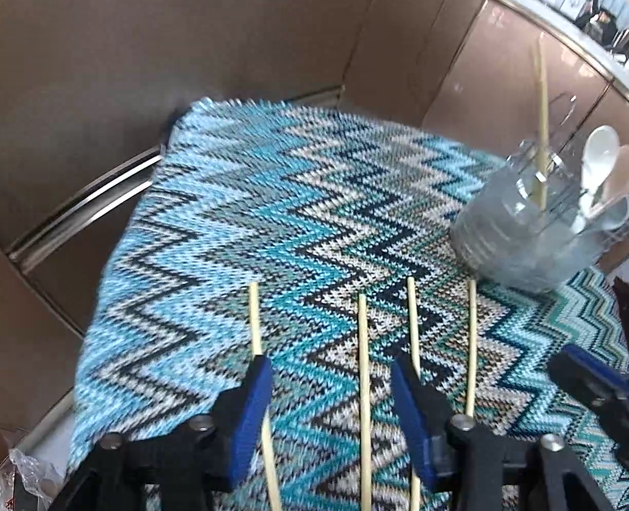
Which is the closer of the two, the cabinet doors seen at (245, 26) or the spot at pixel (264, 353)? the spot at pixel (264, 353)
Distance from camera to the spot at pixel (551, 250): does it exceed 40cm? no
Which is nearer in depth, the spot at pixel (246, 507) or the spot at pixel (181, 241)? the spot at pixel (246, 507)
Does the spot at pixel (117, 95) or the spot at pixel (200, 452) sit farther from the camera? the spot at pixel (117, 95)
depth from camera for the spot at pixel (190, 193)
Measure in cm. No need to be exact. 24cm
